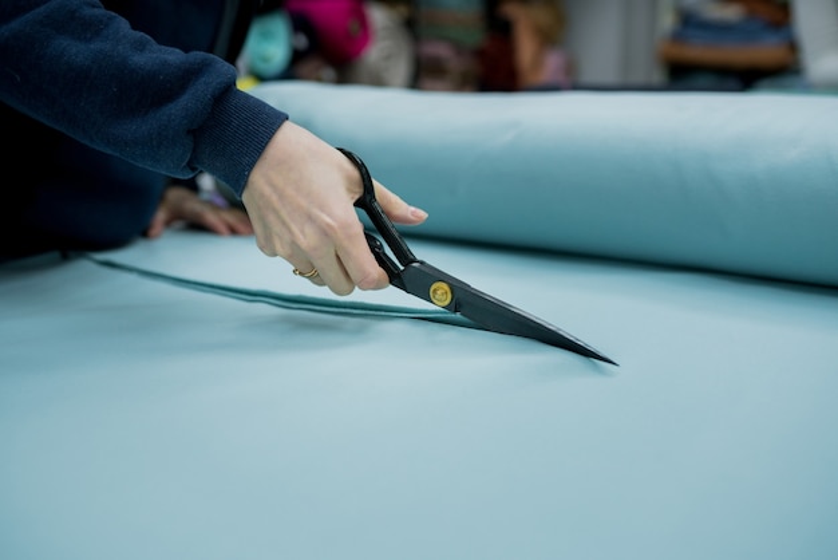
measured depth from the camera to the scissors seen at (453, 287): 78.1 centimetres
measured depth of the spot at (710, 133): 90.0 centimetres
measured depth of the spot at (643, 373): 73.0 centimetres
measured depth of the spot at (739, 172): 87.0 centimetres
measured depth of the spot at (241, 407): 70.3 centimetres
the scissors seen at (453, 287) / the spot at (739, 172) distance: 24.5 centimetres
